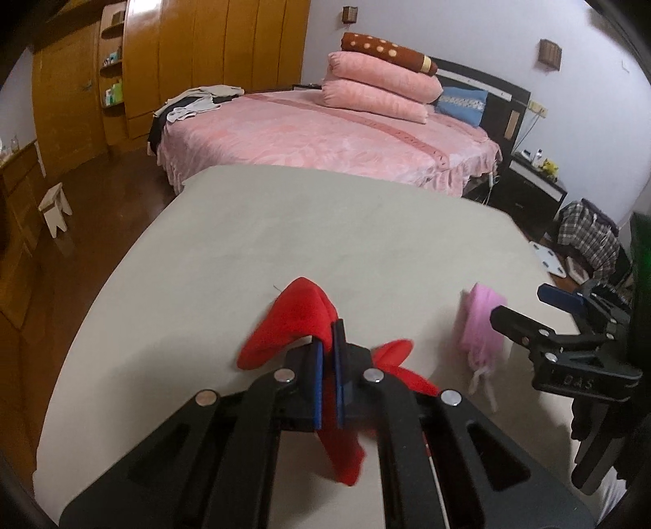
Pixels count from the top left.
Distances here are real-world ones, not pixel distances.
d(the spot at pixel column 533, row 328, the spot at pixel column 407, row 366): 9.6 cm
farther one between the spot at pixel column 147, row 194 and the spot at pixel column 407, row 366: the spot at pixel column 147, row 194
larger camera distance the spot at pixel column 373, row 226 or the spot at pixel column 533, row 328: the spot at pixel column 373, row 226
the spot at pixel column 413, row 226 depth from viewpoint: 30.7 cm
the spot at pixel column 274, row 201 distance to camera: 31.0 cm
the spot at pixel column 314, row 86 distance to camera: 237.6 cm
